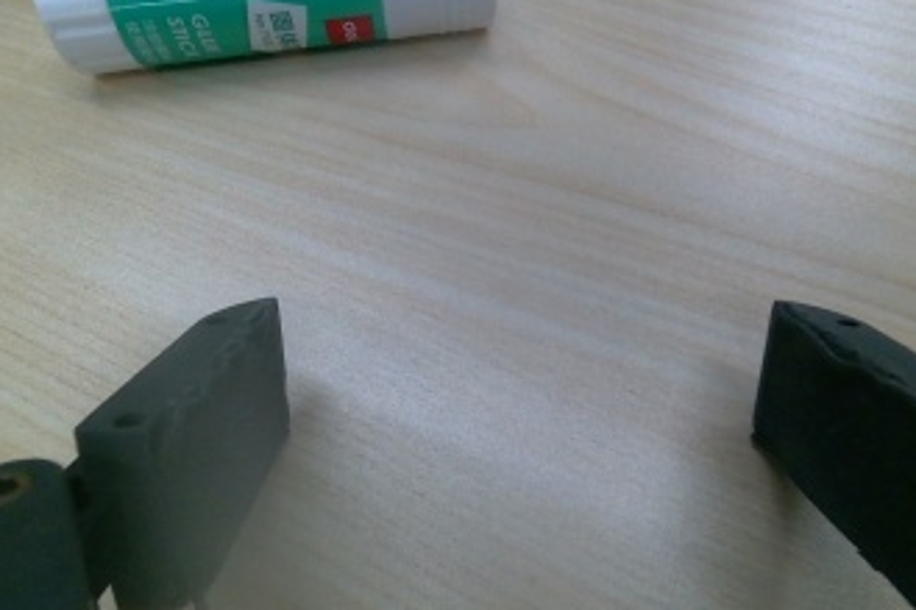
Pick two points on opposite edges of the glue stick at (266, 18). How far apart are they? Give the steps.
Physical size ≈ 9.5 cm
Endpoints: (43, 18), (488, 18)
Apparent size = 488 - 43 = 445 px
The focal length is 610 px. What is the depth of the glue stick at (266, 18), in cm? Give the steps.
Depth = focal length · physical size / apparent size = 610 · 9.5 / 445 = 13.0 cm
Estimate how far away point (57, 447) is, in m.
0.101
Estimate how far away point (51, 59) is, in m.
0.146
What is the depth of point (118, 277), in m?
0.117
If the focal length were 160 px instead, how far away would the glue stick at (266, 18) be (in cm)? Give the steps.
Depth = focal length · physical size / apparent size = 160 · 9.5 / 445 = 3.4 cm
